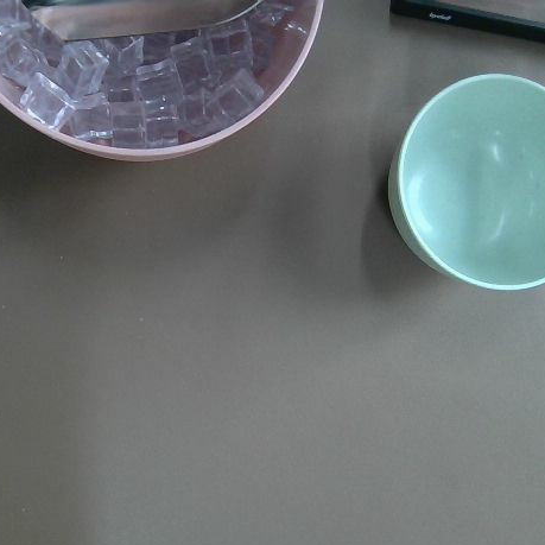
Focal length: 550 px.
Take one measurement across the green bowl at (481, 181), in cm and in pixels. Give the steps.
Physical size ~ 12.9 cm
Opposite edges: (480, 76), (480, 285)
Apparent size = 285 - 76 = 209 px
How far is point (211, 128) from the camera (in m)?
0.31
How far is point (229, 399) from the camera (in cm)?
36.9
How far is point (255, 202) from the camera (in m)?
0.38
